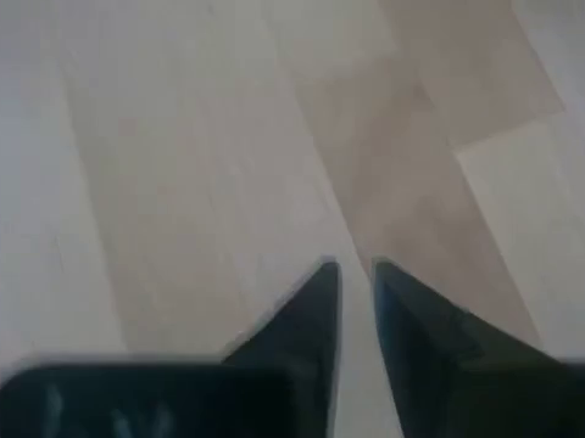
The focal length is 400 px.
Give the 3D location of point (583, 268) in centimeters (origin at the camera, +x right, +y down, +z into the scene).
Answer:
(10.2, 1.7, 13.3)

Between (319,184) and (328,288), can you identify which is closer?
(328,288)

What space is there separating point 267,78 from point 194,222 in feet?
0.21

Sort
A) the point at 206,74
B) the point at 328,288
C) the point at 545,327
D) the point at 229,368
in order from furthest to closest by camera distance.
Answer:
1. the point at 206,74
2. the point at 545,327
3. the point at 328,288
4. the point at 229,368

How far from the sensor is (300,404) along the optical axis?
0.04 meters

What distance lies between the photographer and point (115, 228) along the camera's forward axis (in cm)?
15.7

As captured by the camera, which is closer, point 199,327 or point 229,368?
point 229,368

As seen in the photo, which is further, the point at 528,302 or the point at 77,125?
the point at 77,125

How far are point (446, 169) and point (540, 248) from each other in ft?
0.14

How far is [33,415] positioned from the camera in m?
0.04

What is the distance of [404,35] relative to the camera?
159 mm

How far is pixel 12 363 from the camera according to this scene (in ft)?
0.50

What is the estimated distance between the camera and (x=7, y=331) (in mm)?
154

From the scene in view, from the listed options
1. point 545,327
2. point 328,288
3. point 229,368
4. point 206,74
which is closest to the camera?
point 229,368

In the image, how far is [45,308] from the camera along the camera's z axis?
154 mm

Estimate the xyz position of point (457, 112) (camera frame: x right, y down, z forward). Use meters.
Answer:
(0.064, -0.041, 0.150)

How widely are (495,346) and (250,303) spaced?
98mm

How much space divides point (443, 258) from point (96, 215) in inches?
5.26

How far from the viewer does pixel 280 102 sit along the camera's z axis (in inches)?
6.28

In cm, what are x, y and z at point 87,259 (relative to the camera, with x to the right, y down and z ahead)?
(-7.9, 1.6, 15.6)

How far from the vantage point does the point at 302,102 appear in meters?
0.16

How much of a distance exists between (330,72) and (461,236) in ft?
0.27
